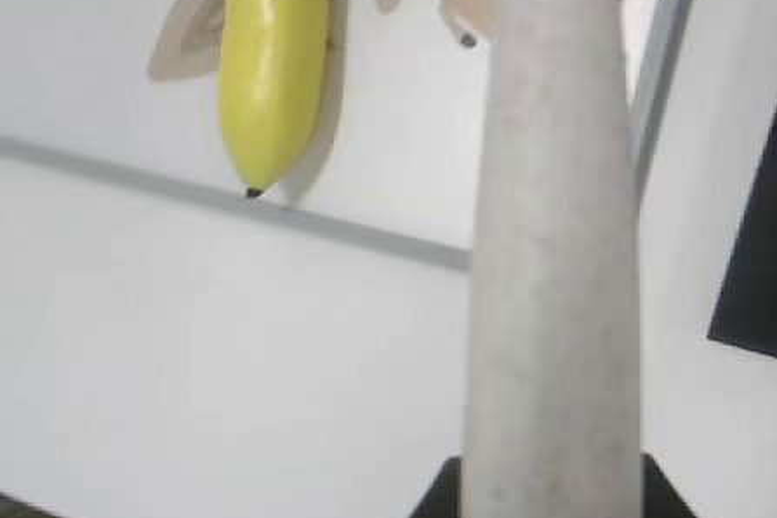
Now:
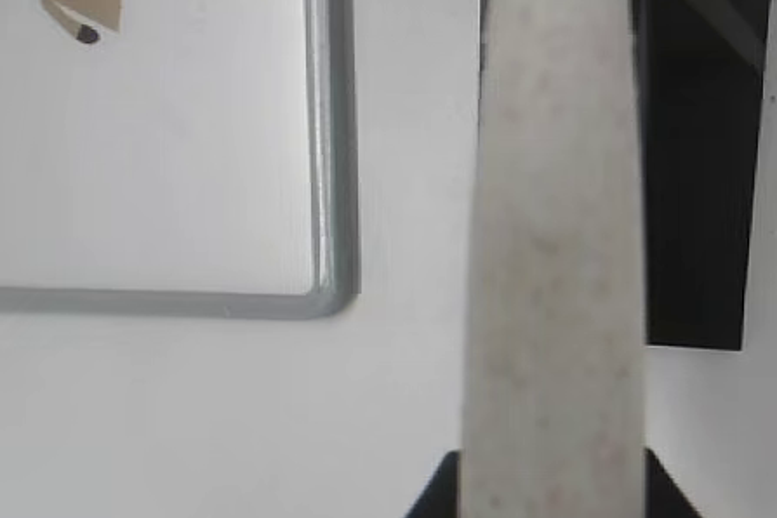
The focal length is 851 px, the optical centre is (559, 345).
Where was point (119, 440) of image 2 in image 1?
[401, 362]
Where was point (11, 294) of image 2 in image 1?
[352, 231]
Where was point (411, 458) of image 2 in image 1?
hidden
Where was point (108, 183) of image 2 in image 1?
[449, 162]
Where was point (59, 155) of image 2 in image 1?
[417, 133]
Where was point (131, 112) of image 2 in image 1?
[480, 111]
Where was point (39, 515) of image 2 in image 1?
[323, 406]
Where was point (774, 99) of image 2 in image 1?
out of view
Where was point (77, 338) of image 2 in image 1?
[390, 275]
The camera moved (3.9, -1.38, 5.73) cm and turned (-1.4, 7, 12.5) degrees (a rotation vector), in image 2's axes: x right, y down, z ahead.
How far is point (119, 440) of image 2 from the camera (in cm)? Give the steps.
Match in image 1: (401, 362)
Lens distortion: small
Corrected for the turn = (401, 362) rotated by (1.4, -7, -12.5) degrees = (297, 388)
Disparity in x = 297 - 119 = 178 px
Pixels from centre = 297 - 559 = -262 px
Depth = (focal length × move right - pixels from centre × move ahead) / disparity = (851 × 3.9 - (-262) × 5.73) / 178 = (3318.9 - (-1501.26)) / 178 = 4820.16 / 178 = 27.1 cm
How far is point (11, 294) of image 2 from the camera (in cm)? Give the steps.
Match in image 1: (352, 231)
Lens distortion: small
Corrected for the turn = (352, 231) rotated by (1.4, -7, -12.5) degrees = (215, 266)
Disparity in x = 215 - 11 = 204 px
Pixels from centre = 215 - 559 = -344 px
Depth = (focal length × move right - pixels from centre × move ahead) / disparity = (851 × 3.9 - (-344) × 5.73) / 204 = (3318.9 - (-1971.12)) / 204 = 5290.02 / 204 = 25.9 cm
